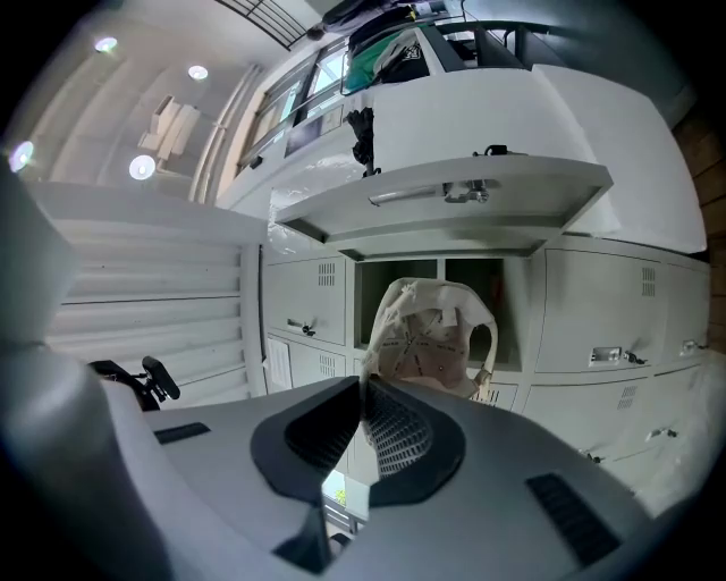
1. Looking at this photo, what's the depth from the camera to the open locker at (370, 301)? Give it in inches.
21.2
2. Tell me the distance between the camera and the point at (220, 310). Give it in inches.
51.0
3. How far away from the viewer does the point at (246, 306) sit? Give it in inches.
55.2
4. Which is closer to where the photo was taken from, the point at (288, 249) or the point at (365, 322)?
point at (365, 322)
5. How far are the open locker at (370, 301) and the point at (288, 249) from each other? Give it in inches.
17.9
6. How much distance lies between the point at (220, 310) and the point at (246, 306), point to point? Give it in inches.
9.9
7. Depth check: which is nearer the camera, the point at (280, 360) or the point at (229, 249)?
point at (280, 360)
